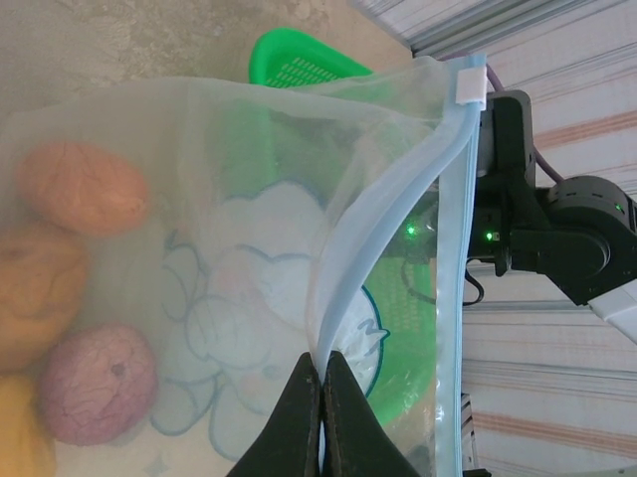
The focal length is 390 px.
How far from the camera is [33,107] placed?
0.887 ft

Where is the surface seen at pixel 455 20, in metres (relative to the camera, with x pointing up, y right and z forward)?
(0.422, 0.275, 0.751)

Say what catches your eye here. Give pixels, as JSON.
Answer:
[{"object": "zipper", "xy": [460, 257]}]

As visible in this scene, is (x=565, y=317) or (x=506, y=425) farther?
(x=506, y=425)

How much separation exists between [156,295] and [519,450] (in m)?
0.742

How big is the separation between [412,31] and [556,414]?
77.8cm

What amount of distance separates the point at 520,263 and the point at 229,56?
348mm

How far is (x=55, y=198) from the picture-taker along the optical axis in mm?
282

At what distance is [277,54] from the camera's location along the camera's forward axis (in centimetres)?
34.2

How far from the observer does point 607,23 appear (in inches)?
24.94

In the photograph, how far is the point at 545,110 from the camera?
2.273 ft

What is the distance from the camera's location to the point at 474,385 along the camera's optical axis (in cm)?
77.7

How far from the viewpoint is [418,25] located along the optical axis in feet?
2.508

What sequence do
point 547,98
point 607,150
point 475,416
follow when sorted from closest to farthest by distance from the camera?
point 607,150 → point 547,98 → point 475,416

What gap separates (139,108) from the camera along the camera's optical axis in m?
0.345

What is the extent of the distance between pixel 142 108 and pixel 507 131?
0.985 ft

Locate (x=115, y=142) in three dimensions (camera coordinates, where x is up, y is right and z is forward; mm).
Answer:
(80, -171, 331)

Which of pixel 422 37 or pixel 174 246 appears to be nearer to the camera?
pixel 174 246
